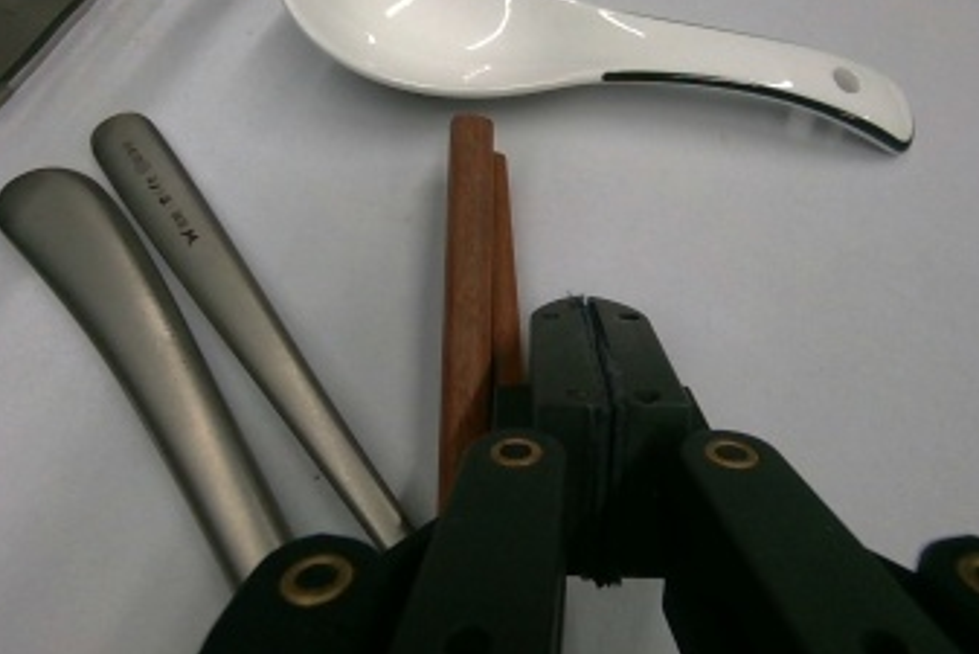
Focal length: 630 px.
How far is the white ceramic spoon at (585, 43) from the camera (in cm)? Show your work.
Actual size ≈ 12.3 cm
Edge pixels: (289, 7), (889, 80)
Apparent size = √((889 - 289)² + (80 - 7)²) = 604 px
Depth = focal length · actual size / apparent size = 630 · 12.3 / 604 = 12.8 cm
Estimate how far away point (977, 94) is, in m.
0.14
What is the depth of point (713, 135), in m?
0.14
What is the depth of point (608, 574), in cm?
7.7
